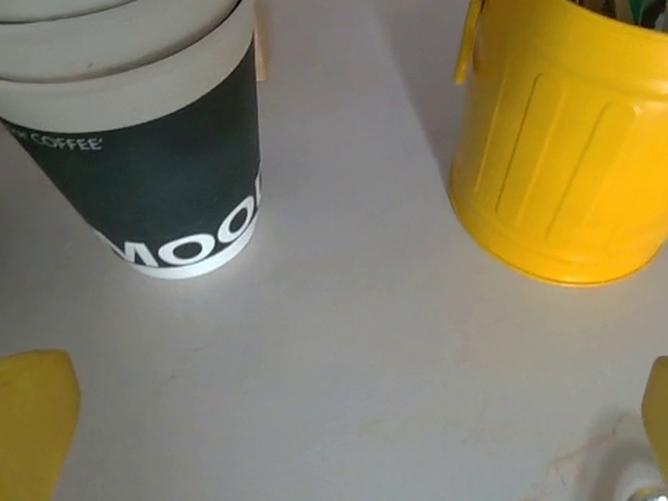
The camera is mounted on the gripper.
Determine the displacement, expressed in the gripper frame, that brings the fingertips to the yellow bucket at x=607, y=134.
right: 6.7 cm / up: 1.2 cm / forward: 7.9 cm
